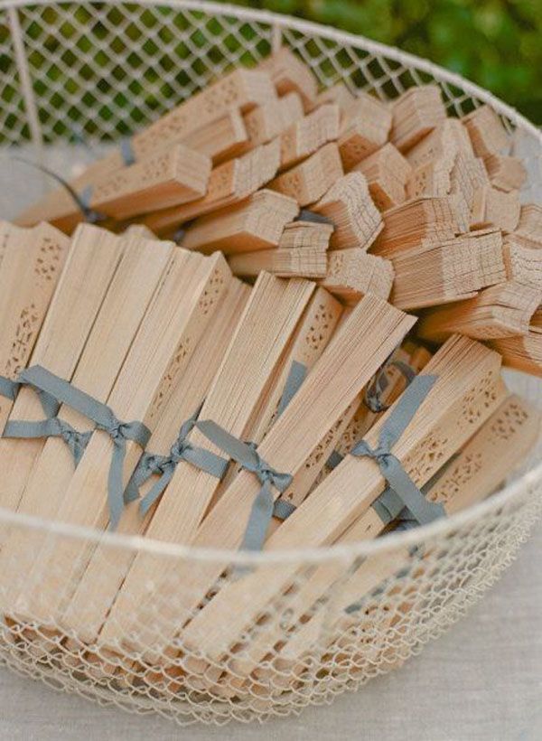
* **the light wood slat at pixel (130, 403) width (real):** 2.4 centimetres
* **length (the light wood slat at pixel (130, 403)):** 19.4 centimetres
